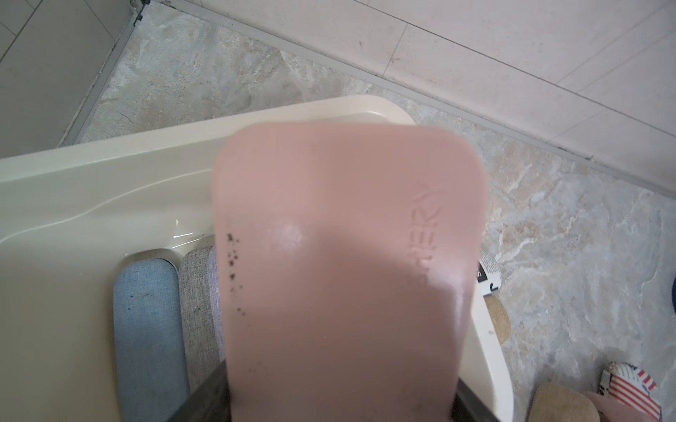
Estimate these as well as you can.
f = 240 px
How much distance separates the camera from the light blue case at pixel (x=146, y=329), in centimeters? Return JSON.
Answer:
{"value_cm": 24.5}
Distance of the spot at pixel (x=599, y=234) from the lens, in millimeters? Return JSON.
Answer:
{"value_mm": 394}
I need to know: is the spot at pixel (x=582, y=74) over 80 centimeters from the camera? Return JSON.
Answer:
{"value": false}
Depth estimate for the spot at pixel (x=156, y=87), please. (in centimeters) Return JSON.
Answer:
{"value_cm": 31.6}
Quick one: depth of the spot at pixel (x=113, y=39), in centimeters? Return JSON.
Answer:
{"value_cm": 35.6}
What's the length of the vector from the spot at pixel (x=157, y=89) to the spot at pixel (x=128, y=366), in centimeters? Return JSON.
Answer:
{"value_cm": 31.3}
